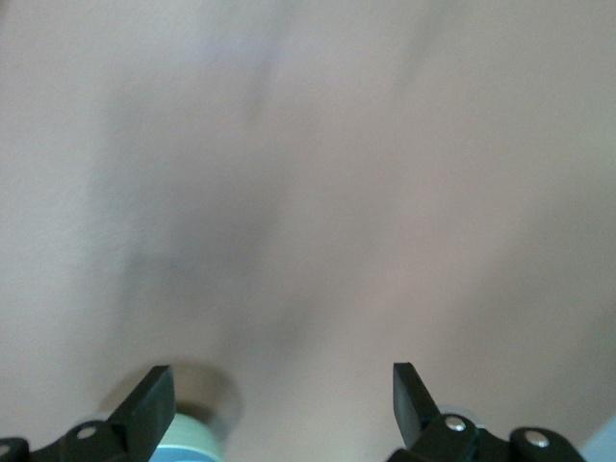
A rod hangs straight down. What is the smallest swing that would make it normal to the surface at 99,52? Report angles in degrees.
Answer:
0°
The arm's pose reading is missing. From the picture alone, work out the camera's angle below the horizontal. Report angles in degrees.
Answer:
59°
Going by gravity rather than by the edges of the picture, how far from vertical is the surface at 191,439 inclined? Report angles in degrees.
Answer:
11°
